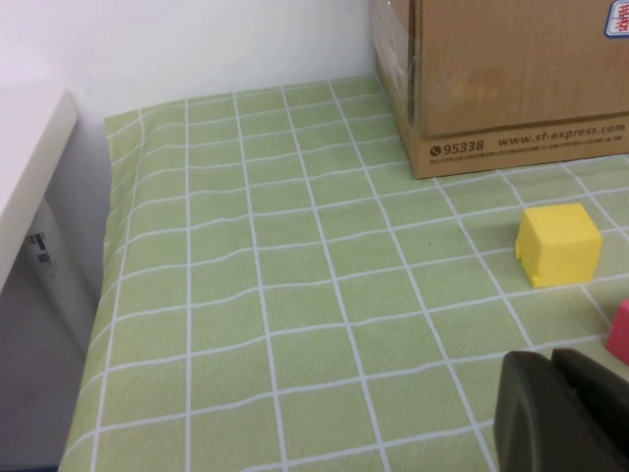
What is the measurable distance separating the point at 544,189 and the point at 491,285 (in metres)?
0.111

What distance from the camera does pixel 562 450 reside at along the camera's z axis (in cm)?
7.7

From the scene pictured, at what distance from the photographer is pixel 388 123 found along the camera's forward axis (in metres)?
0.525

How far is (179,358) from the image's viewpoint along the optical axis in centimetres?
34.0

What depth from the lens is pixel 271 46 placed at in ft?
1.898

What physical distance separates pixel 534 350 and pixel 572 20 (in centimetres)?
21.2

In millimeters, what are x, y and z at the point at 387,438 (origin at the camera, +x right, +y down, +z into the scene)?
(38, 95, 291)

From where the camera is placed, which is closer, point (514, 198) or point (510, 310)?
point (510, 310)

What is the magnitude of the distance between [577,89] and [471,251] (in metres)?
0.137

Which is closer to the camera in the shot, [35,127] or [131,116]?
[35,127]

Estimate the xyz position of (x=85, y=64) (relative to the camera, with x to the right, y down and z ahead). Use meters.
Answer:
(-0.215, -0.173, 0.575)

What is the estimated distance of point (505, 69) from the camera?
396 mm

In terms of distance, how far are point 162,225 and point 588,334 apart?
0.290 m

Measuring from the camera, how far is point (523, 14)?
373 mm

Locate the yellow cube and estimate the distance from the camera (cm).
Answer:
[558, 244], 33.9 cm

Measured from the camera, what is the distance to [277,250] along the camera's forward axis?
404 millimetres

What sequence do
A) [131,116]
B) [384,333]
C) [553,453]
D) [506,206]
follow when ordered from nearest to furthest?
[553,453], [384,333], [506,206], [131,116]

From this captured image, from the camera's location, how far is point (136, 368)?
1.107 feet
